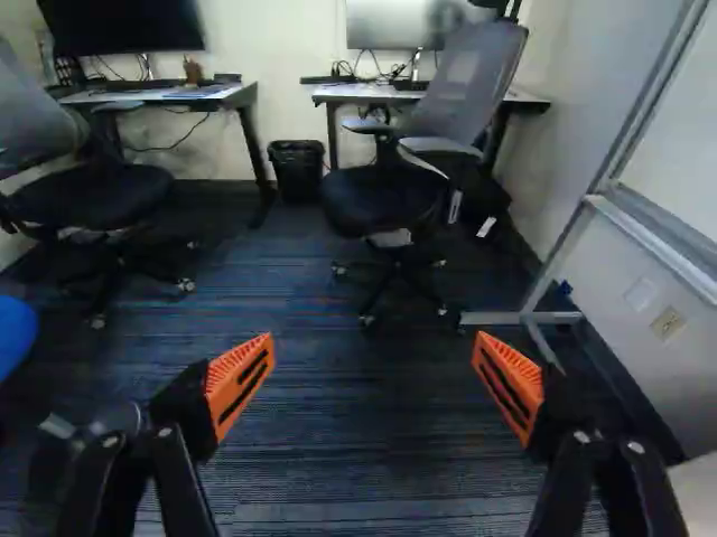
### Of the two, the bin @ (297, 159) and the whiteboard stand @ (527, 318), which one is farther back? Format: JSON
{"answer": "bin"}

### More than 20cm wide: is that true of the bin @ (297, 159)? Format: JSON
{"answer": true}

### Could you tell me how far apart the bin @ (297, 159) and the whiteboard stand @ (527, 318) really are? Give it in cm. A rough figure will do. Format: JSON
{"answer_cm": 166}

